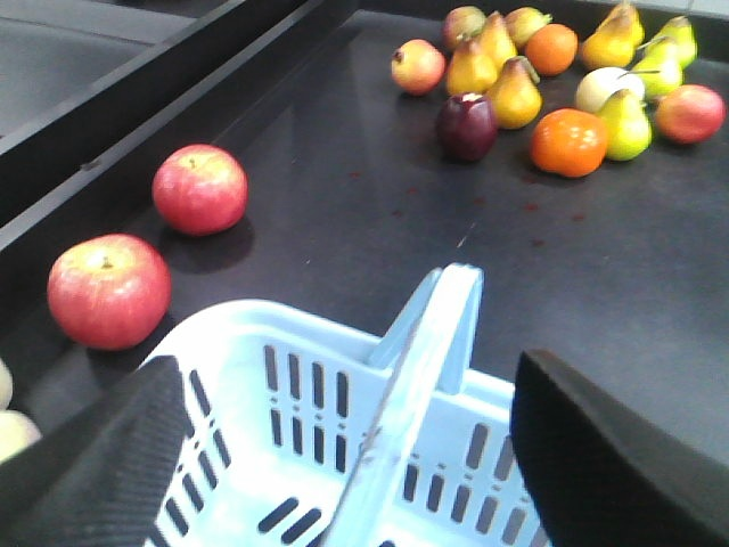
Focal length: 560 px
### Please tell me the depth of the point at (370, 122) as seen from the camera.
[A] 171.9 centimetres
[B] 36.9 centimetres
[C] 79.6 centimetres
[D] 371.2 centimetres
C

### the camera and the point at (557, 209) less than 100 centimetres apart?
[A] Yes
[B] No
A

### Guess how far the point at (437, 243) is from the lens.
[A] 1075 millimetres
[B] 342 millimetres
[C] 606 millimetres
C

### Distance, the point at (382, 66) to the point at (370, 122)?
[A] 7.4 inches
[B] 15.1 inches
A

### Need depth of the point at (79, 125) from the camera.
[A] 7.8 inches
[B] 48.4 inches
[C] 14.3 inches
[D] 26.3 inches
D

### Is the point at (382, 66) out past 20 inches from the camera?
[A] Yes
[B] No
A

